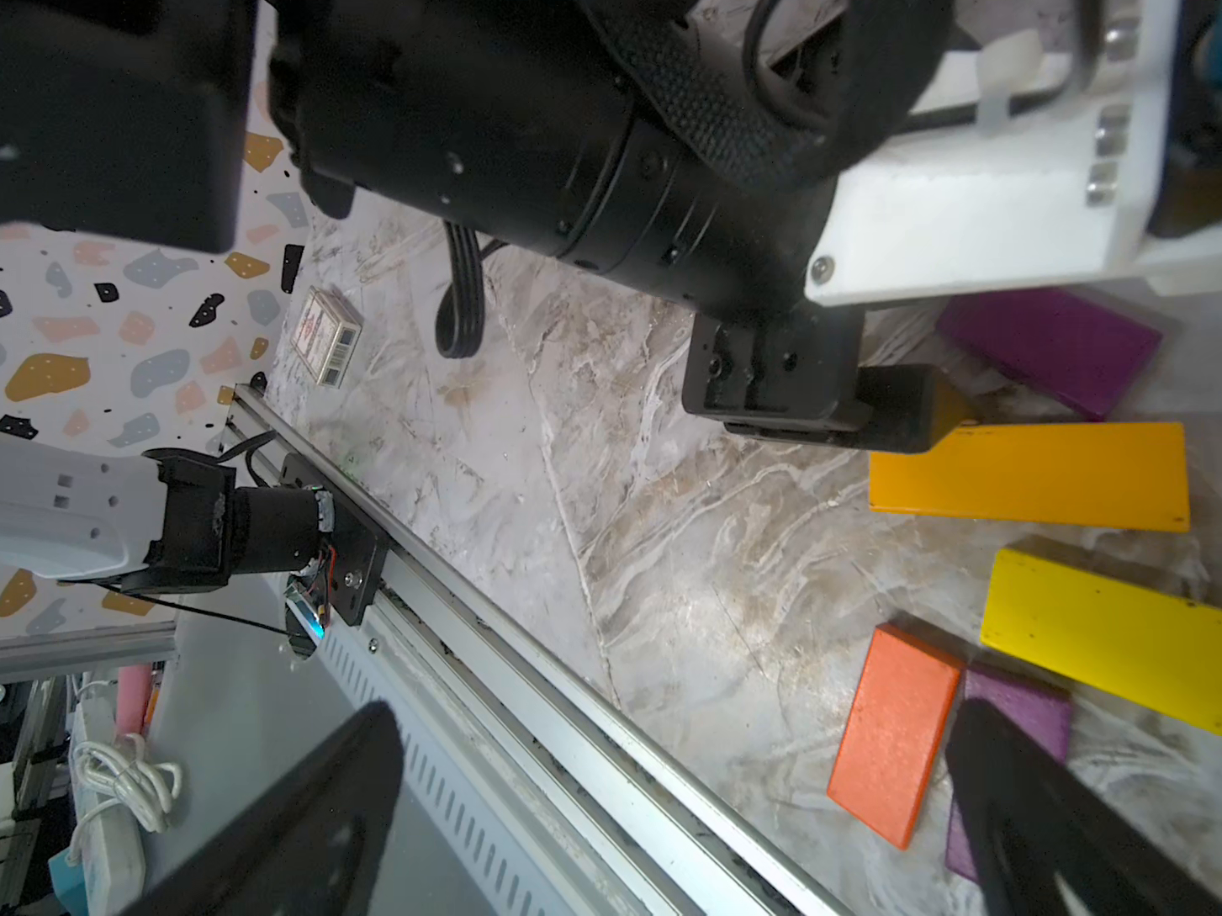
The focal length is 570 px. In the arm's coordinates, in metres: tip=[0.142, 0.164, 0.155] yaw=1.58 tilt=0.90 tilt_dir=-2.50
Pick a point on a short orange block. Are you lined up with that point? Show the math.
Short orange block: at (911, 675)
Where the gripper would land if it went straight down: (910, 634)
Error right in the picture: about 0.001 m
Error up in the picture: about -0.012 m
Picture right, in the arm's axes = (cos(yaw), sin(yaw)) = (cos(1.58), sin(1.58)) = (-0.009, 1.000)
Picture up, in the arm's axes = (-sin(yaw), cos(yaw)) = (-1.000, -0.009)
Move = error right * picture right + error up * picture up = 0.001 * (-0.009, 1.000) + (-0.012) * (-1.000, -0.009) = (0.012, 0.001) m
Target = tip + move = (0.142, 0.164) + (0.012, 0.001) = (0.154, 0.165) m
Distance to move = sqrt(0.012^2 + 0.001^2) = 0.012 m
Lined up (within 0.02 m)? 0.012 < 0.02, so yes
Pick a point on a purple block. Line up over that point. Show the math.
Purple block: at (1073, 350)
Where the gripper would land if it went straight down: (910, 634)
Error right in the picture: about 0.059 m
Error up in the picture: about 0.087 m
Picture right, in the arm's axes = (cos(yaw), sin(yaw)) = (cos(1.58), sin(1.58)) = (-0.009, 1.000)
Picture up, in the arm's axes = (-sin(yaw), cos(yaw)) = (-1.000, -0.009)
Move = error right * picture right + error up * picture up = 0.059 * (-0.009, 1.000) + 0.087 * (-1.000, -0.009) = (-0.088, 0.058) m
Target = tip + move = (0.142, 0.164) + (-0.088, 0.058) = (0.054, 0.222) m
Distance to move = sqrt((-0.088)^2 + 0.058^2) = 0.105 m
Lined up already (within 0.02 m)? 0.105 >= 0.02, so no
